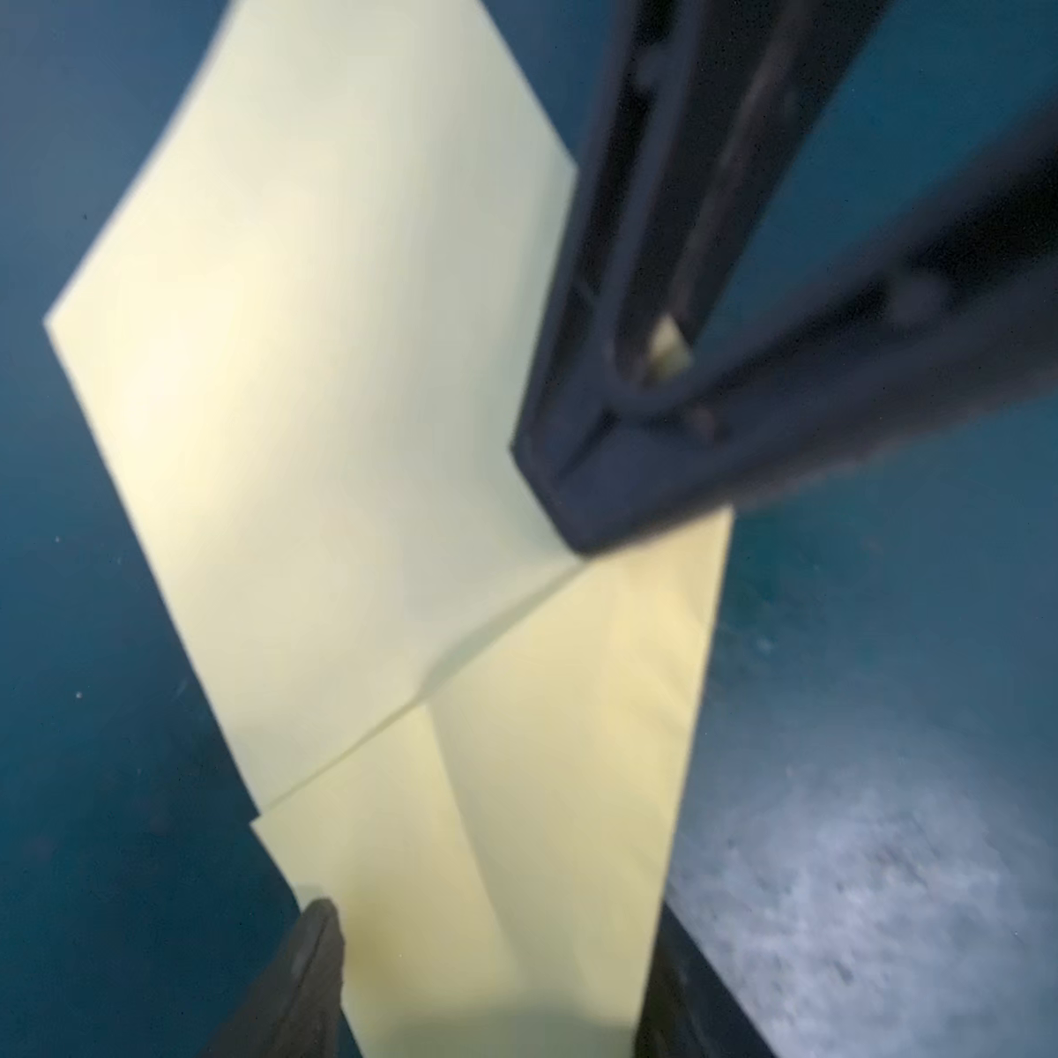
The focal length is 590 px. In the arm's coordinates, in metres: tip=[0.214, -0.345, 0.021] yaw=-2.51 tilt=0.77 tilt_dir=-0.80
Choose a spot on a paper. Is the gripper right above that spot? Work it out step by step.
Paper: pixel (450, 883)
Going straight down, the gripper lands at: (487, 872)
Gap right in the picture ≈ -0.006 m
Gap up in the picture ≈ -0.002 m
Picture right, in the arm's axes = (cos(yaw), sin(yaw)) = (cos(-2.51), sin(-2.51)) = (-0.807, -0.590)
Picture up, in the arm's axes = (-sin(yaw), cos(yaw)) = (0.590, -0.807)
Move = gap right * picture right + gap up * picture up = -0.006 * (-0.807, -0.590) + (-0.002) * (0.590, -0.807) = (0.004, 0.005) m
Target = tip + move = (0.214, -0.345) + (0.004, 0.005) = (0.218, -0.340) m
Length of the move = sqrt(0.004^2 + 0.005^2) = 0.006 m
Lined up (within 0.02 m)? 0.006 < 0.02, so yes
